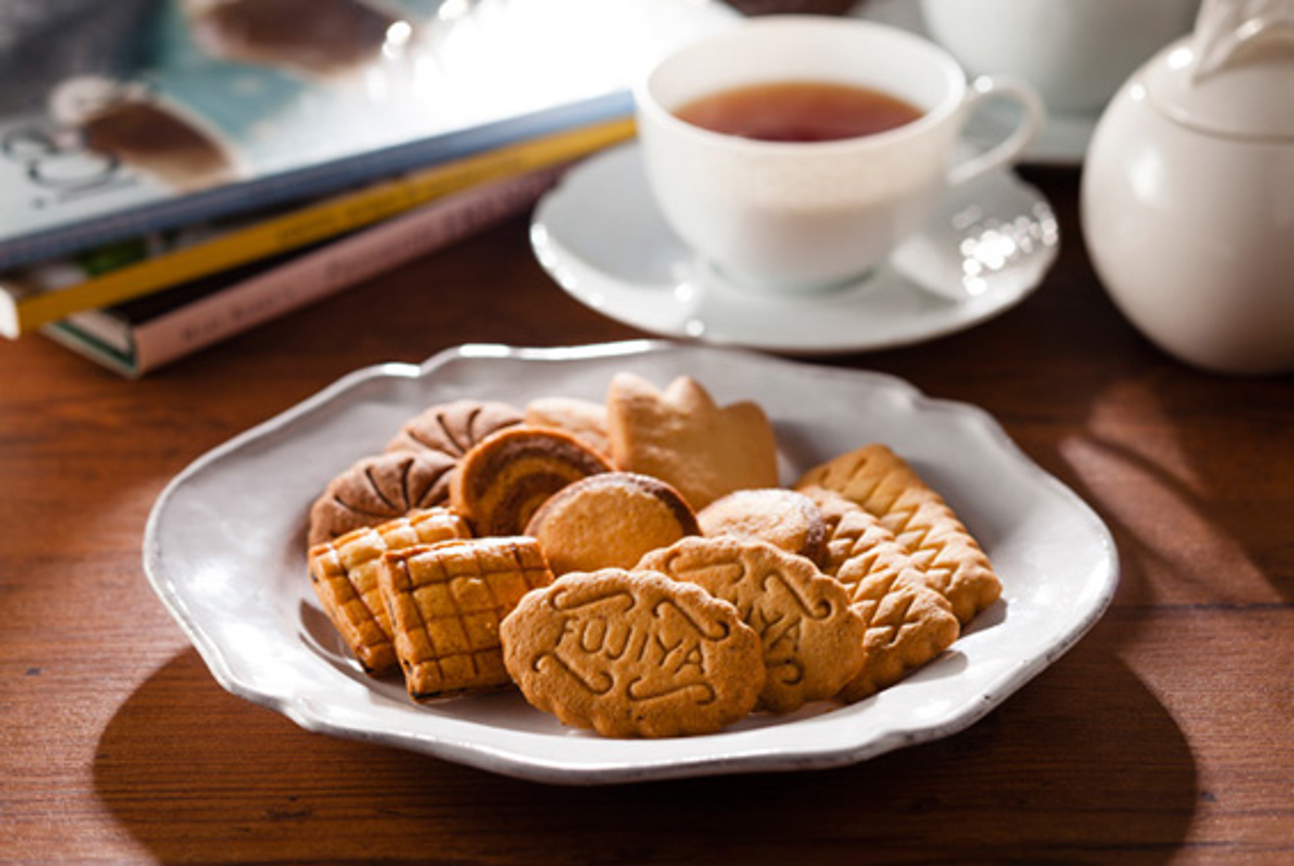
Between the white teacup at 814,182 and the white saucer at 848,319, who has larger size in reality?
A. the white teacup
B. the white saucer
B.
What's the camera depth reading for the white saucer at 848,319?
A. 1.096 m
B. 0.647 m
B.
